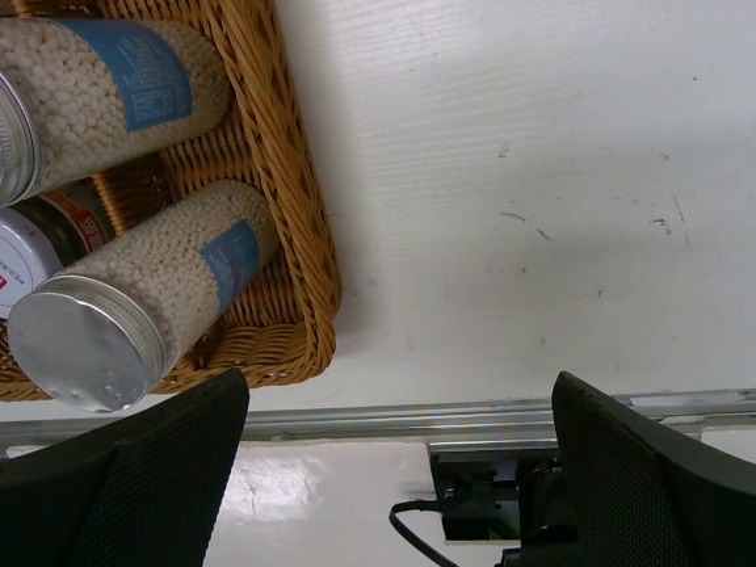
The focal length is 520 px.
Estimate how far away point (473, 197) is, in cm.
30.8
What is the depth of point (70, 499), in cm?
7.4
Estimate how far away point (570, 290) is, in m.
0.33
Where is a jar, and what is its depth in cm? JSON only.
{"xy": [106, 327], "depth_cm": 19.0}
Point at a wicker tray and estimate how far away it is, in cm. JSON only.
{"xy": [276, 334], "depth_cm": 35.0}
